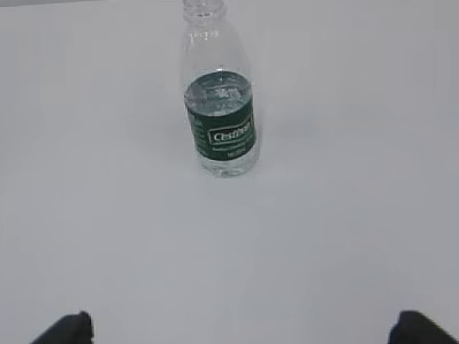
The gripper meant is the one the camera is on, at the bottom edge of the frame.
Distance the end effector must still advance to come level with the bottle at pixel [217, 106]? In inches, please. about 14.0 in
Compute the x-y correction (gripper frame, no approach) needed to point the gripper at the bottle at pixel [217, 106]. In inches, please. left: 0.3 in, down: 1.5 in
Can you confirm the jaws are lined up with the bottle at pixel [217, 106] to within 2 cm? no
